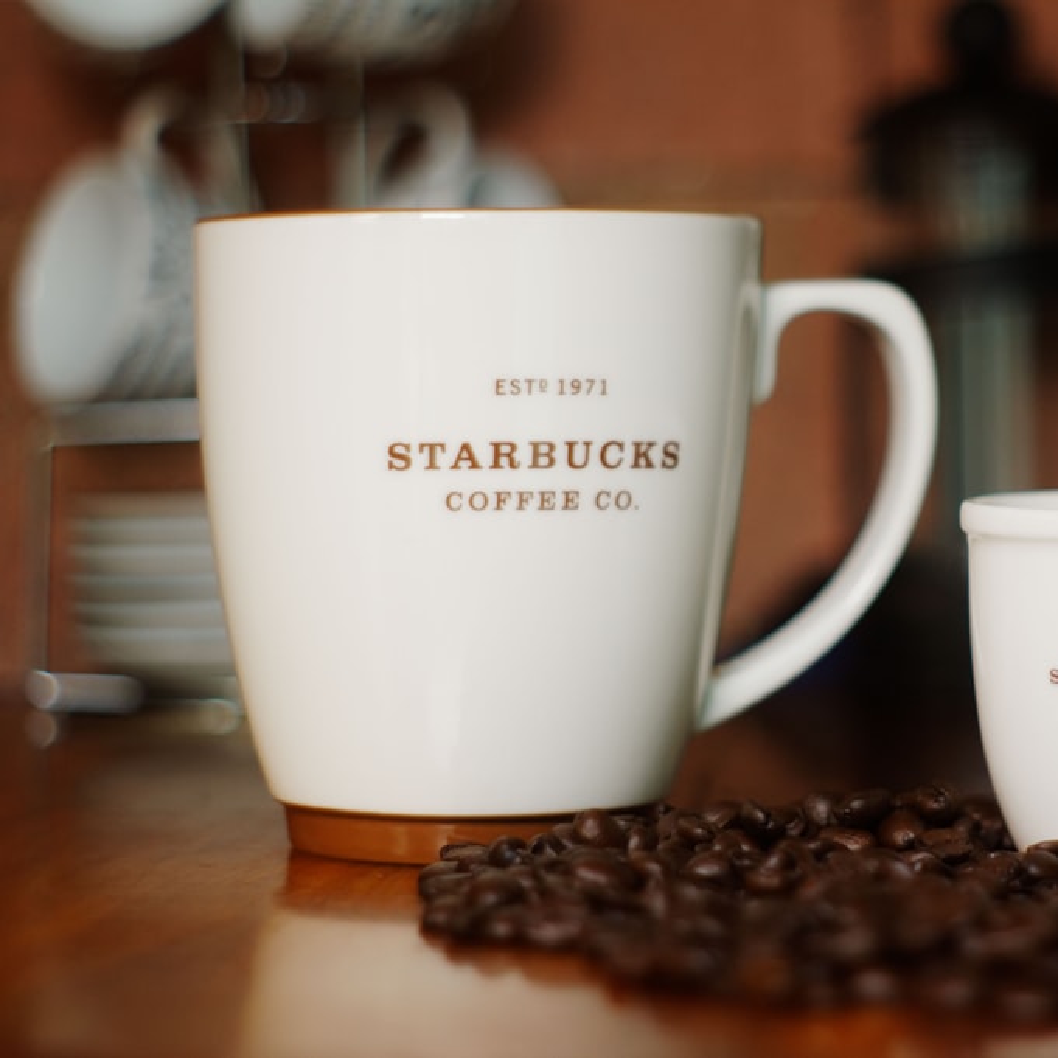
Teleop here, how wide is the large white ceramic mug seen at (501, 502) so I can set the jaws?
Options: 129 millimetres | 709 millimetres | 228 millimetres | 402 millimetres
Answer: 129 millimetres
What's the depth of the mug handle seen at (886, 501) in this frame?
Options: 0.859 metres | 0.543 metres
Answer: 0.543 metres
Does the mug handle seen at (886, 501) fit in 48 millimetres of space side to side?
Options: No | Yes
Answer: Yes
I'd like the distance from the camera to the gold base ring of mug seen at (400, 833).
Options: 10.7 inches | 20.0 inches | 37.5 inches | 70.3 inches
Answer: 20.0 inches
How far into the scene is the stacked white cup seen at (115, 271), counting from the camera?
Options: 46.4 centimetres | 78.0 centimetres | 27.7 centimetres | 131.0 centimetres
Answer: 78.0 centimetres
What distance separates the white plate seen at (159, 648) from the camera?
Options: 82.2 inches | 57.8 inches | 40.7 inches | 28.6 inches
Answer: 28.6 inches
